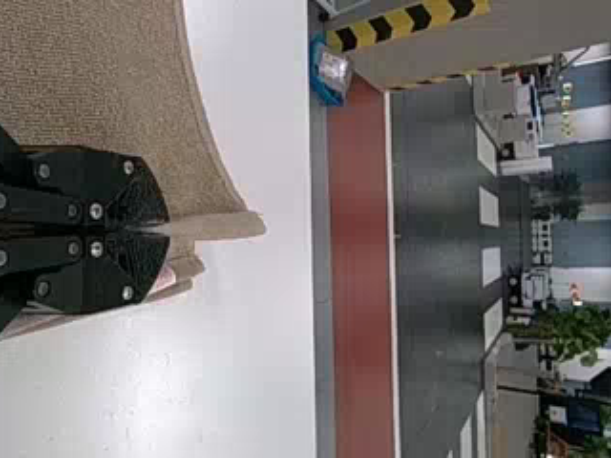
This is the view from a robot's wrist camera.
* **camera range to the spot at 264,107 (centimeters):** 38.4
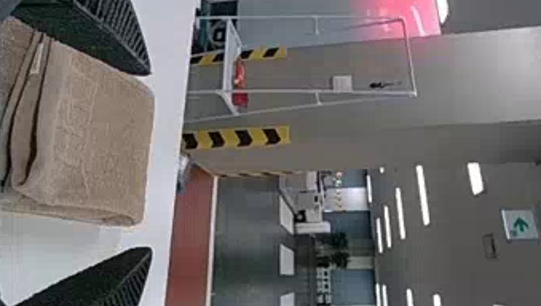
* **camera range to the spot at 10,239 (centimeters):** 30.4
